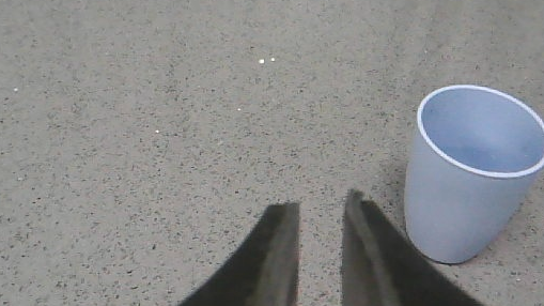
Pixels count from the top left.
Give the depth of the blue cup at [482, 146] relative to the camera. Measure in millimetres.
Roughly 360 millimetres.
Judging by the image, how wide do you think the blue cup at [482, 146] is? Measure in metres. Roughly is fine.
roughly 0.07 metres
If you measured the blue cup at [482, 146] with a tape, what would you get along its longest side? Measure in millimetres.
close to 117 millimetres
